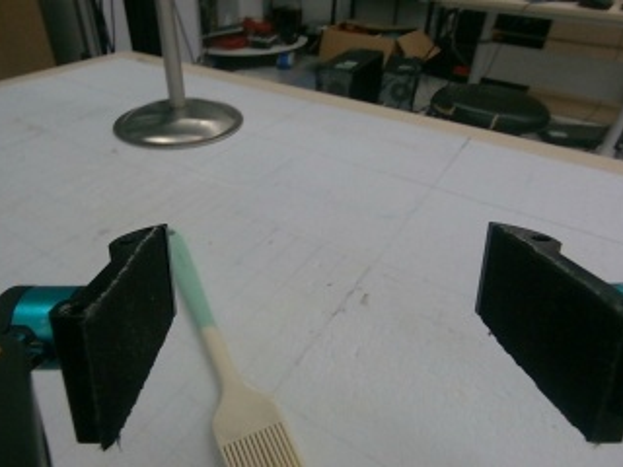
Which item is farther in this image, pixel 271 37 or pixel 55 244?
pixel 271 37

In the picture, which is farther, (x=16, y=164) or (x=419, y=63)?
(x=419, y=63)

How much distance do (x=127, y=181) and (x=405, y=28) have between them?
10.629 ft

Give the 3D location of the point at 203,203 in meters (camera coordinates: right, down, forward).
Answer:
(-0.090, -0.025, 0.348)

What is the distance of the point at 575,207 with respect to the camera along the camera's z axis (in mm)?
374

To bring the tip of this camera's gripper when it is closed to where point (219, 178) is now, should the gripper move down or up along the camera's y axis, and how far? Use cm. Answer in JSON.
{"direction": "up", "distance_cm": 5.7}

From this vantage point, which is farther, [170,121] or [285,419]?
[170,121]

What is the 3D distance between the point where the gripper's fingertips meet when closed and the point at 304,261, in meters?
0.184

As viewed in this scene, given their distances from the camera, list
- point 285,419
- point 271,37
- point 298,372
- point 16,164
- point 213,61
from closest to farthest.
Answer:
point 285,419, point 298,372, point 16,164, point 213,61, point 271,37

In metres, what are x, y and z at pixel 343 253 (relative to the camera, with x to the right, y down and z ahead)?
(0.022, 0.015, 0.305)

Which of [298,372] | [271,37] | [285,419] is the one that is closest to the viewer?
[285,419]

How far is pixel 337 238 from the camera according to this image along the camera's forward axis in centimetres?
32.0

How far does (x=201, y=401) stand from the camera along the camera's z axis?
20.6 cm

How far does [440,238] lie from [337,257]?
3.31 inches

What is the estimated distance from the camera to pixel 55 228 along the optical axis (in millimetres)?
310

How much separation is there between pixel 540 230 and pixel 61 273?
1.161 ft

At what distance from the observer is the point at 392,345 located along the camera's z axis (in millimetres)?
242

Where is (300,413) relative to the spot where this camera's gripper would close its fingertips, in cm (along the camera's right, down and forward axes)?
(-0.6, 8.1, 9.2)

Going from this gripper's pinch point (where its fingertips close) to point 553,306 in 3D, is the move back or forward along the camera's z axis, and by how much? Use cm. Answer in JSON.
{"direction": "back", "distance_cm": 3.2}

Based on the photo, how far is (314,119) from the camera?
0.508m

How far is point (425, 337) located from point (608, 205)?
244mm

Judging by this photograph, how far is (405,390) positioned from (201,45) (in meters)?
3.036

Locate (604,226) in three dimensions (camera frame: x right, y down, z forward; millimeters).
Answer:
(233, -5, 352)

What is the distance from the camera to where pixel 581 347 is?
0.074 metres

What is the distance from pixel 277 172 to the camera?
0.397 meters

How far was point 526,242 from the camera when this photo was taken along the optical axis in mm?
88

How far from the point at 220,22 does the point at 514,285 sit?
370.3 centimetres
